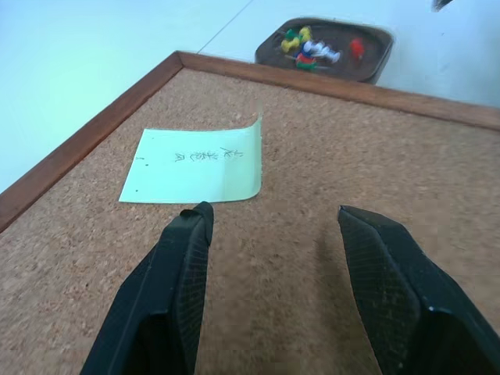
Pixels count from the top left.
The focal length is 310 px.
<question>If I tell you to grab whichever is farther left in the image, which do you take, the green note or the red pushpin?</question>
<answer>the green note</answer>
<question>If this image were displayed mirrored, would the dark tray located at (337, 34) show up on the left or right half?</question>
<answer>left</answer>
<question>If the red pushpin and the green note traded places, would the red pushpin end up to the right or left of the green note?</question>
<answer>left</answer>
